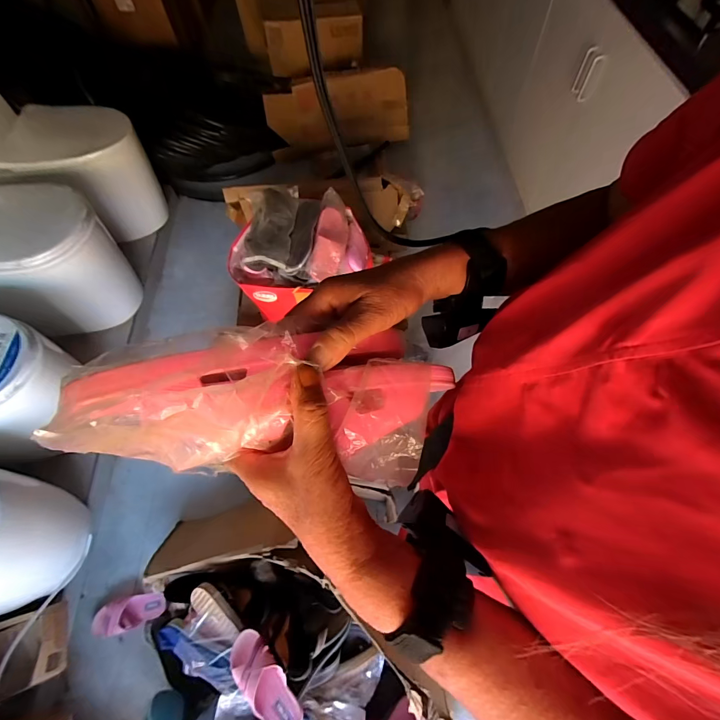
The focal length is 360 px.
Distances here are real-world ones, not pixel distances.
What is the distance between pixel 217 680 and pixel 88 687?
0.590 metres

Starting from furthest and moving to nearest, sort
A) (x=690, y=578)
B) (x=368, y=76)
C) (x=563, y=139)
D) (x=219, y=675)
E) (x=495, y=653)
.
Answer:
1. (x=368, y=76)
2. (x=563, y=139)
3. (x=219, y=675)
4. (x=495, y=653)
5. (x=690, y=578)

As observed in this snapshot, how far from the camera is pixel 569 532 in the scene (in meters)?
0.183

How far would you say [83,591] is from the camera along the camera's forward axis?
1.219m

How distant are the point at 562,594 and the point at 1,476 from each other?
1.359m

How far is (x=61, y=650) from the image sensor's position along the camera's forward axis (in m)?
1.023

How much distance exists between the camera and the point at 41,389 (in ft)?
3.348

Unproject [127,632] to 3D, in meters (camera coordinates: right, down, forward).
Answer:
(-0.767, 0.898, 1.163)

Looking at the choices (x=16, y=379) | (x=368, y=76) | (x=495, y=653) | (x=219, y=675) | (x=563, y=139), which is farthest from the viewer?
(x=368, y=76)

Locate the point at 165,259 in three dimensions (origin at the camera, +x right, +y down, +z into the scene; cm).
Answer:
(-100.9, -52.1, 186.1)

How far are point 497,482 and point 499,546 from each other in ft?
0.128

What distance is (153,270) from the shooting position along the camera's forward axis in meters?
1.818

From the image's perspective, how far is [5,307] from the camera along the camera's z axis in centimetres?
147.2

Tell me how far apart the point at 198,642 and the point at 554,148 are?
7.308ft

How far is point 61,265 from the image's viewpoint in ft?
4.150

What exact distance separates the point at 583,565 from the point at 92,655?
64.02 inches

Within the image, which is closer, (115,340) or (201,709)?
(201,709)

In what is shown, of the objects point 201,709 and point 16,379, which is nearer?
point 201,709

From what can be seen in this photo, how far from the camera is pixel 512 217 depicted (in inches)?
89.11

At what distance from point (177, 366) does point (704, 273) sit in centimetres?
26.2

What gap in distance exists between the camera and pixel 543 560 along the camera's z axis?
18.9cm

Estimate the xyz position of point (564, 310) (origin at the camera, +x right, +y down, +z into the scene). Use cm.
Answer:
(12.2, -2.9, 21.3)

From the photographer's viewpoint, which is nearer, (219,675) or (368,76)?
(219,675)
